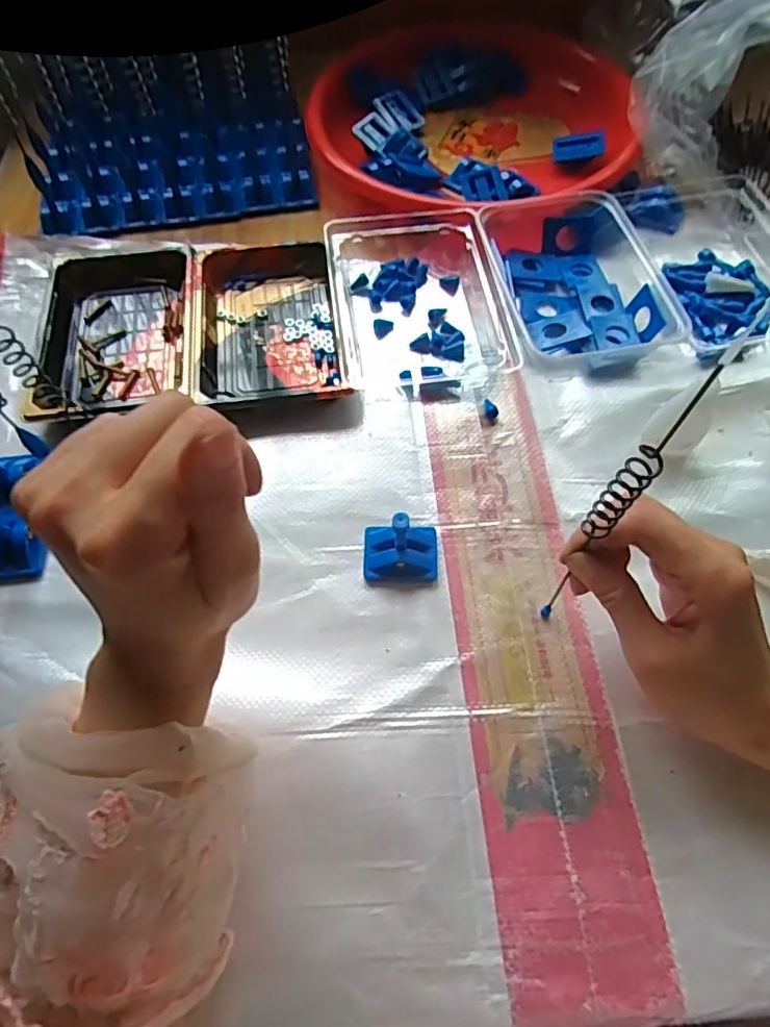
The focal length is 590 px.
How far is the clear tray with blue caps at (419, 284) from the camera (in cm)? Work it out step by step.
Opposite edges: (331, 306), (507, 307)
Physical size ≈ 13.2 cm
Size in pixels = √((507 - 331)² + (307 - 306)²) = 176 px
Distance from the camera = focal length × physical size / size in pixels = 590 × 13.2 / 176 = 44.2 cm
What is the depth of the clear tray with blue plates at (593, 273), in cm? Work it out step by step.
Opposite edges: (542, 200), (619, 371)
Physical size ≈ 14.0 cm
Size in pixels = √((619 - 542)² + (371 - 200)²) = 188 px
Distance from the camera = focal length × physical size / size in pixels = 590 × 14.0 / 188 = 43.9 cm
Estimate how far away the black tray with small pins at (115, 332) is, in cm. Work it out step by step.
Opposite edges: (113, 251), (113, 410)
Physical size ≈ 11.9 cm
Size in pixels = 410 - 251 = 159 px
Distance from the camera = focal length × physical size / size in pixels = 590 × 11.9 / 159 = 44.2 cm
